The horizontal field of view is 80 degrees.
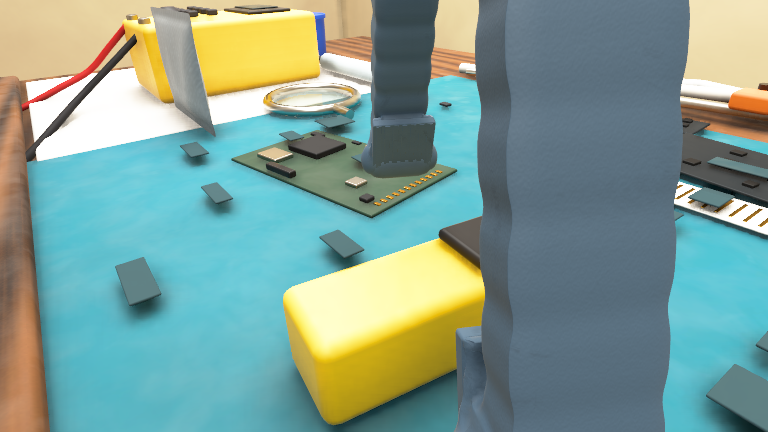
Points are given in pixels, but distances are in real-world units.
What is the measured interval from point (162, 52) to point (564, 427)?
2.593ft

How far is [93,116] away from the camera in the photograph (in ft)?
2.521

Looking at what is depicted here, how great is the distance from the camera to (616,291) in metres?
0.087

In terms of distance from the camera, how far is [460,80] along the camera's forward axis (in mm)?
915

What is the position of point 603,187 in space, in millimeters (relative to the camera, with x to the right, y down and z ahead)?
(39, -5, 83)

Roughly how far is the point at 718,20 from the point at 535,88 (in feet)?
5.494

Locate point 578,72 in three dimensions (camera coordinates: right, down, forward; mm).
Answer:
(33, -24, 79)

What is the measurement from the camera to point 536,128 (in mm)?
80

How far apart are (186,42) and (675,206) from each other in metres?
0.594

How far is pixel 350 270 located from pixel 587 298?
18.3 cm

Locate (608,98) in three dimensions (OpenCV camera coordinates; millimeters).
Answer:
(39, -20, 80)

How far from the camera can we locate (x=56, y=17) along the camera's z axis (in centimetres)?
211.8

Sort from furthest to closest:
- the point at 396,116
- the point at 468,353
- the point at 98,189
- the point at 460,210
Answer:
the point at 98,189
the point at 460,210
the point at 396,116
the point at 468,353

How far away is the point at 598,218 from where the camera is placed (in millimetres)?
84

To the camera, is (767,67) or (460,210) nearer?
(460,210)

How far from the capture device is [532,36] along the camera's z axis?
77 millimetres

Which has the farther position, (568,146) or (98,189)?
(98,189)

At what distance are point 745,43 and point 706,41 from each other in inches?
3.96

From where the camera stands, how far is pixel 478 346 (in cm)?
11.1

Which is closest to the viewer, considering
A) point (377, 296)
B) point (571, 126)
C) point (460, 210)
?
point (571, 126)

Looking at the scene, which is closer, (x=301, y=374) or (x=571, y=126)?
(x=571, y=126)

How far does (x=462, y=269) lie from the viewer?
25.7 centimetres

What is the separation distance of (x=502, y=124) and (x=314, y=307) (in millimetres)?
172
